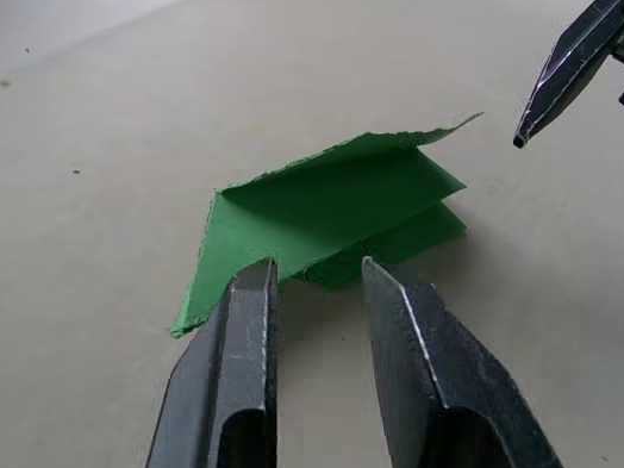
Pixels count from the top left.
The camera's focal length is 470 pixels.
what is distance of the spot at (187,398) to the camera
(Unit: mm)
61

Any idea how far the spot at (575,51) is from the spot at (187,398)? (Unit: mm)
175

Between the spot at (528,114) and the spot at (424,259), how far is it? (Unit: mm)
67

